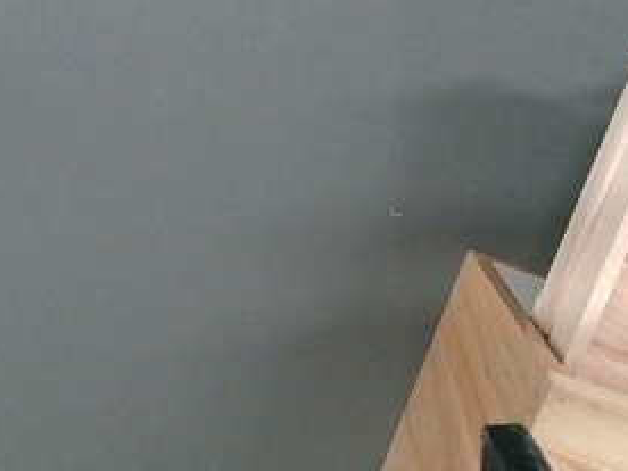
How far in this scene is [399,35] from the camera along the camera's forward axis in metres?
0.567

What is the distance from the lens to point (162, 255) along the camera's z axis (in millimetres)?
609

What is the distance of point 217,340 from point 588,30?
326mm

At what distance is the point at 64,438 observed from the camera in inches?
25.53

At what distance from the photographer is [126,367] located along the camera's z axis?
633mm

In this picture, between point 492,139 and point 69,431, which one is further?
point 69,431

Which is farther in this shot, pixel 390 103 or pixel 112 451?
pixel 112 451

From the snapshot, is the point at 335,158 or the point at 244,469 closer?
the point at 335,158

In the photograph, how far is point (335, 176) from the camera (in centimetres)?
59.4

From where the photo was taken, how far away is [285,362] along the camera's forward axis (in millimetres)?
631

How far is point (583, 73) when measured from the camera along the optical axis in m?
0.574

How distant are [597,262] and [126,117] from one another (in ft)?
1.025

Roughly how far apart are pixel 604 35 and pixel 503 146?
9.6cm

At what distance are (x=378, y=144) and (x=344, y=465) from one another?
236 millimetres

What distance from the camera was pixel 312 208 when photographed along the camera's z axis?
0.600 m

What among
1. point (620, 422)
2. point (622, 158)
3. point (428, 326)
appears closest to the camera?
point (620, 422)

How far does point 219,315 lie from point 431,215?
6.38 inches

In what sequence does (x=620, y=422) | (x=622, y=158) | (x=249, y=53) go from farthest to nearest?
(x=249, y=53)
(x=622, y=158)
(x=620, y=422)

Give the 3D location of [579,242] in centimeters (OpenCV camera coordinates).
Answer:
(14.3, 0.3, 48.5)

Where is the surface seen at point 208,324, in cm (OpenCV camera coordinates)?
(-7.4, 6.1, 62.3)

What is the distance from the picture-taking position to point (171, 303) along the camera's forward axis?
619 mm

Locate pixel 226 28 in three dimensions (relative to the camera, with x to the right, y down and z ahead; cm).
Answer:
(-5.7, -13.5, 56.5)

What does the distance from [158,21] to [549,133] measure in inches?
10.55
